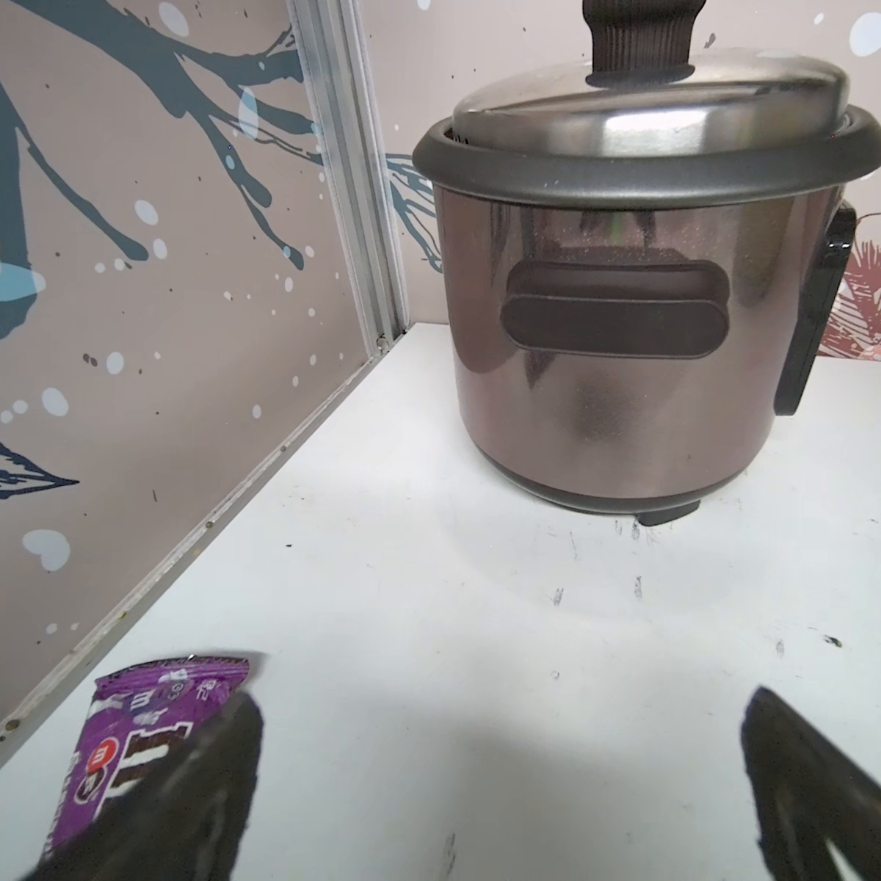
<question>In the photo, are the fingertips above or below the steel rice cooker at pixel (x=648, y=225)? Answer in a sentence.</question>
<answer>In the photo, the fingertips are below the steel rice cooker at pixel (x=648, y=225).</answer>
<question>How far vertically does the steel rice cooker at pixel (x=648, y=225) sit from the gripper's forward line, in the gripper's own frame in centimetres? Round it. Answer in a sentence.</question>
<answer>The vertical component of the steel rice cooker at pixel (x=648, y=225)'s offset from the gripper axis, in the wrist image, is 7 cm up.</answer>
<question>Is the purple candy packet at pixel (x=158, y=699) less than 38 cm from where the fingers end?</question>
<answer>Yes</answer>
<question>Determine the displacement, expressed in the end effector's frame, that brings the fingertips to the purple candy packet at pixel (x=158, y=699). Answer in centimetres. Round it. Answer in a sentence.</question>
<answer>In the gripper's frame, the offset from the fingertips to the purple candy packet at pixel (x=158, y=699) is 14 cm to the left, 9 cm down and 7 cm forward.</answer>
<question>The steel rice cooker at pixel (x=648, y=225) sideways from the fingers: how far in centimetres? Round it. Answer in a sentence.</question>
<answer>The left/right displacement of the steel rice cooker at pixel (x=648, y=225) relative to the tool tip is 5 cm to the right.</answer>
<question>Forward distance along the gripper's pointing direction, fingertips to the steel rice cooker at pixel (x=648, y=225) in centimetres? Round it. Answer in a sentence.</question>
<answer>The forward distance from the fingertips along the approach axis to the steel rice cooker at pixel (x=648, y=225) is 12 cm.</answer>
